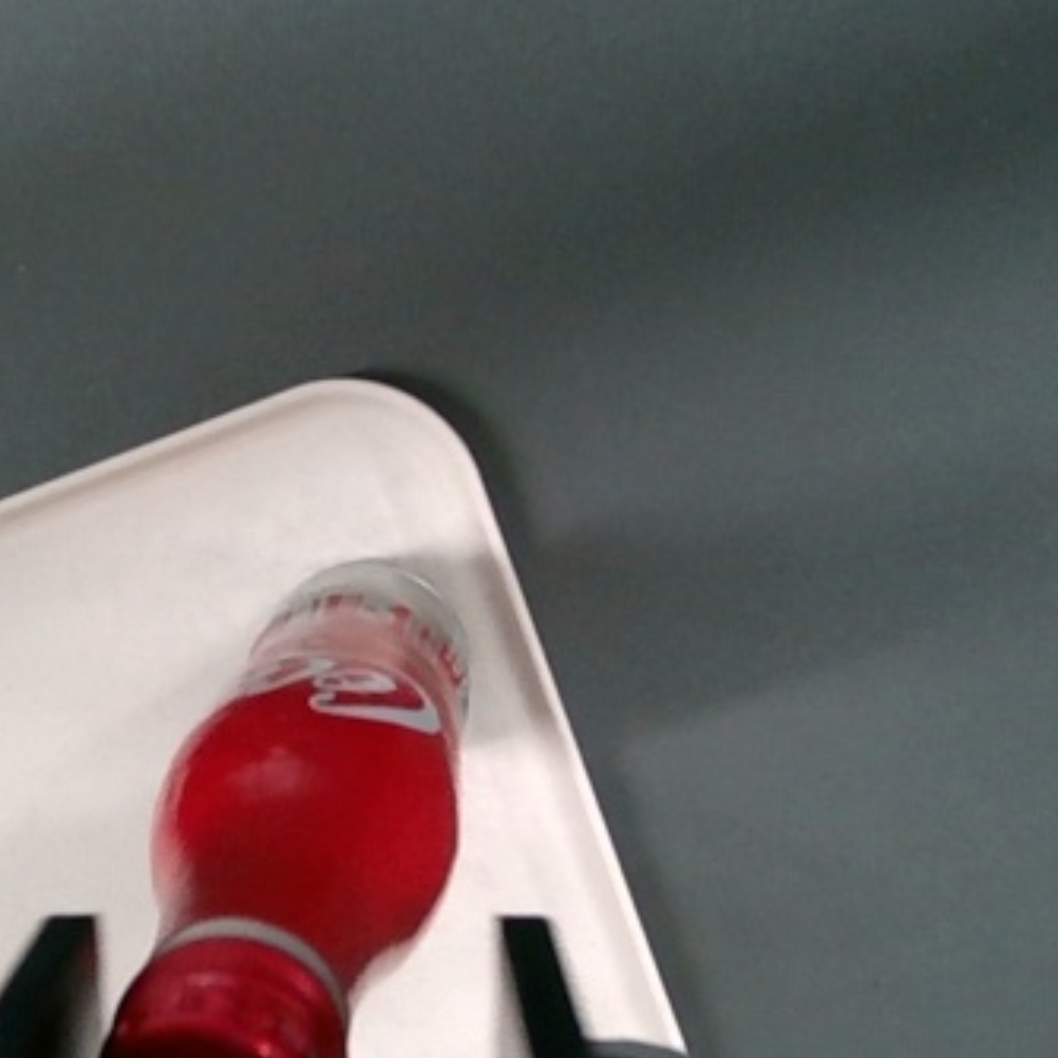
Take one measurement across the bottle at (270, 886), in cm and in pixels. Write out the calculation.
Real size ≈ 4.0 cm
Endpoints: (157, 831), (399, 949)
Size in pixels = √((399 − 157)² + (949 − 831)²) = 269 px
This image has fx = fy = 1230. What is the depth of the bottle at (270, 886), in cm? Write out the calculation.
Depth = focal length × real size / size in pixels = 1230 × 4.0 / 269 = 18.3 cm
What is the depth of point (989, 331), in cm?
28.5
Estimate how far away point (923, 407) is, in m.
0.289
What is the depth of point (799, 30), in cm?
27.7
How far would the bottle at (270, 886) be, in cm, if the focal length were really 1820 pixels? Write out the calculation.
Depth = focal length × real size / size in pixels = 1820 × 4.0 / 269 = 27.1 cm
